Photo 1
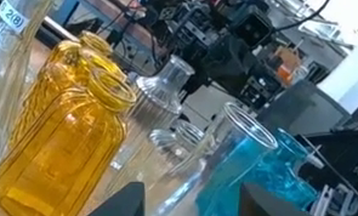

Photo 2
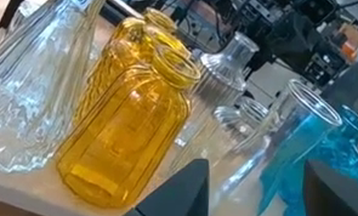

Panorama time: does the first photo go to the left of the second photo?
no
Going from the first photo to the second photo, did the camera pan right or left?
left
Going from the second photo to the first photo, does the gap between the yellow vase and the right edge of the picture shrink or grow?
grow
